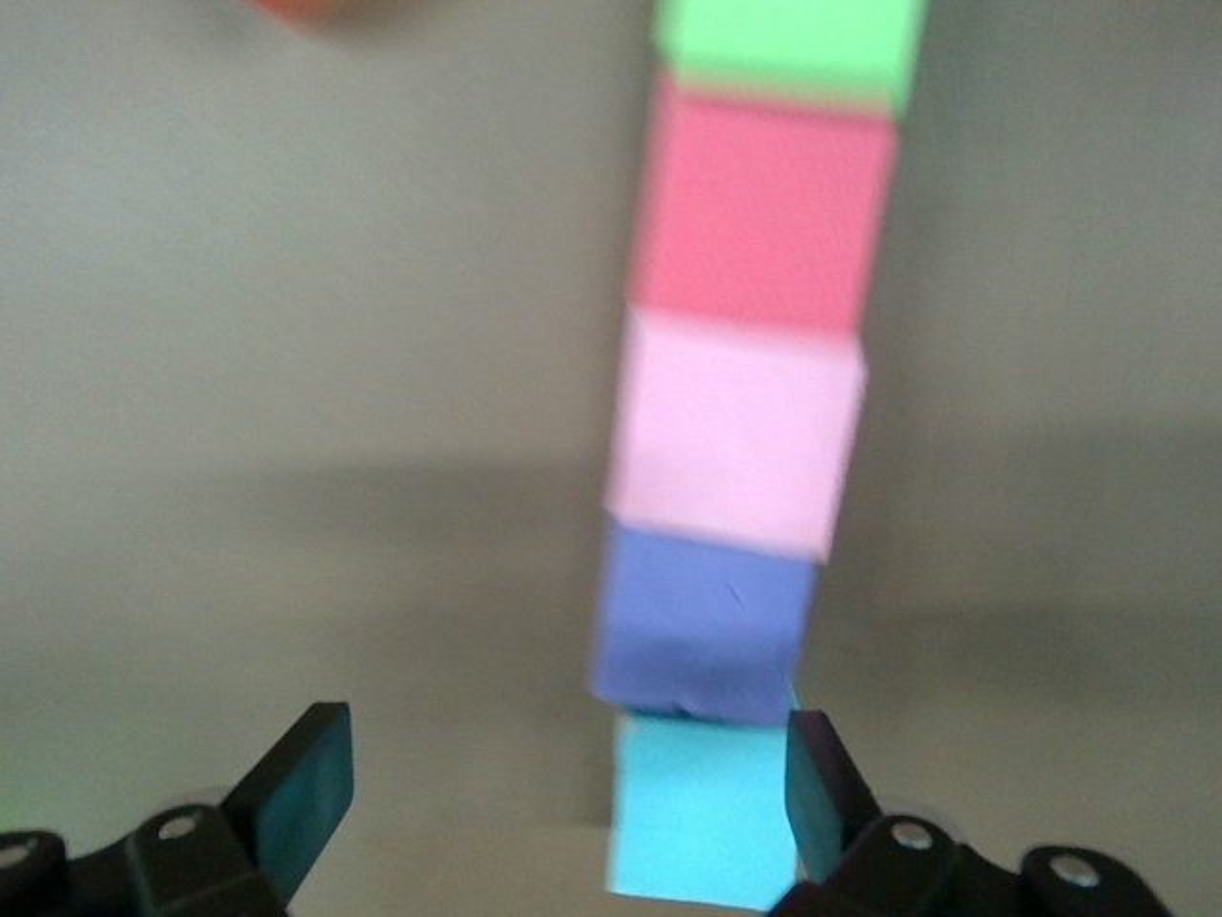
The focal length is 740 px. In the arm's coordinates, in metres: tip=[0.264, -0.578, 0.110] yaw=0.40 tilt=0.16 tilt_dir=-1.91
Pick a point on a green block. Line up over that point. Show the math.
Green block: pixel (842, 52)
Where the gripper would land: (606, 626)
Error right in the picture ≈ 0.060 m
Error up in the picture ≈ 0.149 m
Picture right, in the arm's axes = (cos(yaw), sin(yaw)) = (cos(0.40), sin(0.40)) = (0.921, 0.389)
Picture up, in the arm's axes = (-sin(yaw), cos(yaw)) = (-0.389, 0.921)
Move = error right · picture right + error up · picture up = 0.060 · (0.921, 0.389) + 0.149 · (-0.389, 0.921) = (-0.003, 0.161) m
New position = tip + move = (0.264, -0.578) + (-0.003, 0.161) = (0.261, -0.417) m
Length of the move = √((-0.003)² + 0.161²) = 0.161 m
Lined up before moving (within 0.02 m)? 0.161 ≥ 0.02, so no
